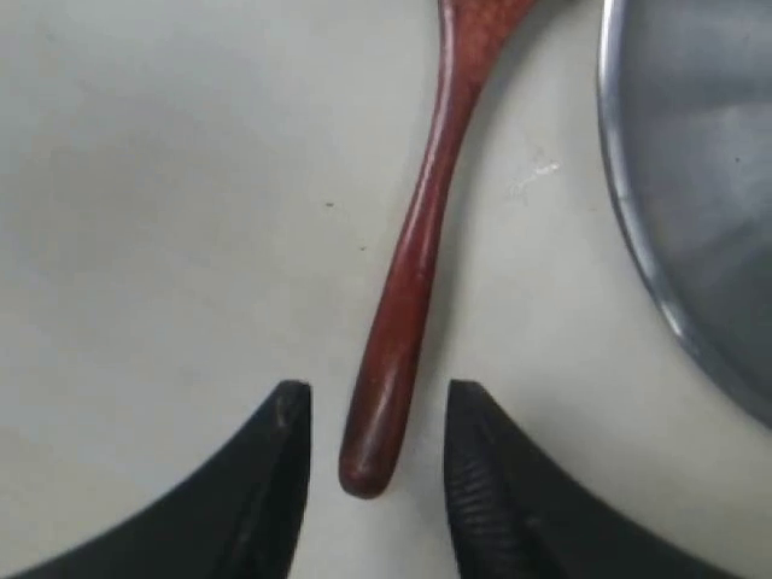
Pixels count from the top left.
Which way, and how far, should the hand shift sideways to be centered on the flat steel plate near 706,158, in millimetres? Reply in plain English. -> Roughly 77mm right for the flat steel plate near 706,158.
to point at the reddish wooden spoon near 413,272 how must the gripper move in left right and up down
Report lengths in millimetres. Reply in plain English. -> 8mm right and 21mm up to line up with the reddish wooden spoon near 413,272.
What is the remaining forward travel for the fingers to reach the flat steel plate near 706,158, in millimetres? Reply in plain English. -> 39mm or so.
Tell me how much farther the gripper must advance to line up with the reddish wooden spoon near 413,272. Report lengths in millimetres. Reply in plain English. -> About 30mm along the axis.
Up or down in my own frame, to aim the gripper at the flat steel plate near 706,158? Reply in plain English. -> In the gripper's own frame, pointing straight at the flat steel plate near 706,158 requires the gripper to move up.
